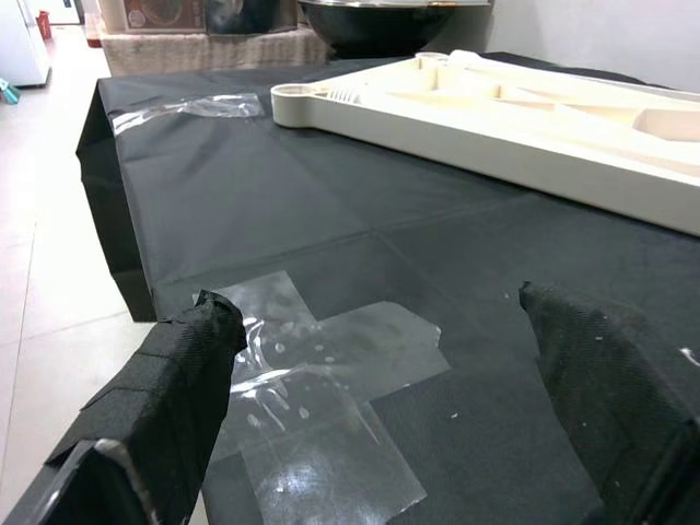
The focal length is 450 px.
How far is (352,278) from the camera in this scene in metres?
0.27

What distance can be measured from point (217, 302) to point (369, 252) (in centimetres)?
20.9

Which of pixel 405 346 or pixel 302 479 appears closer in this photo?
pixel 302 479

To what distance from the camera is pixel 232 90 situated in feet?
2.03

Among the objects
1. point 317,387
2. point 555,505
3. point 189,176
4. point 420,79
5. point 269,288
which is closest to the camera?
point 555,505

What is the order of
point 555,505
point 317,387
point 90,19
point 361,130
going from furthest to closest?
point 90,19, point 361,130, point 317,387, point 555,505

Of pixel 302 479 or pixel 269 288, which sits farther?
pixel 269 288

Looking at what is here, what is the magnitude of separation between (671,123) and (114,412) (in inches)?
24.08

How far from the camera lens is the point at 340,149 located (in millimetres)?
454

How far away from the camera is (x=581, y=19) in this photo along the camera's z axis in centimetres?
85.9

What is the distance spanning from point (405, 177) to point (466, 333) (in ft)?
0.67

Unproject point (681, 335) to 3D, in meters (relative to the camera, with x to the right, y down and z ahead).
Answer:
(0.168, 0.039, 0.237)

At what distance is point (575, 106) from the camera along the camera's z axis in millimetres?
520

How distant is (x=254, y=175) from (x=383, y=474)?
0.966 ft

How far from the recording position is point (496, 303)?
0.838 feet

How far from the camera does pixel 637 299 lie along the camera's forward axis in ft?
0.86

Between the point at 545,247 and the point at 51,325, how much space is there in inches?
51.29

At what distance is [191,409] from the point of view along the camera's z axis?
0.243 feet

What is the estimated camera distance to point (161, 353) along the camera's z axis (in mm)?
72

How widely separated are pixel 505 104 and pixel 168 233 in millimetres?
381

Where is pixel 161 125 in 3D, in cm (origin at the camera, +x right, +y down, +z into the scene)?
(-22.3, -15.1, 48.8)

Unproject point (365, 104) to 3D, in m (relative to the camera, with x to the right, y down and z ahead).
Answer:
(0.003, -0.163, 0.461)

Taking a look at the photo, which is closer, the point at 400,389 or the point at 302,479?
the point at 302,479
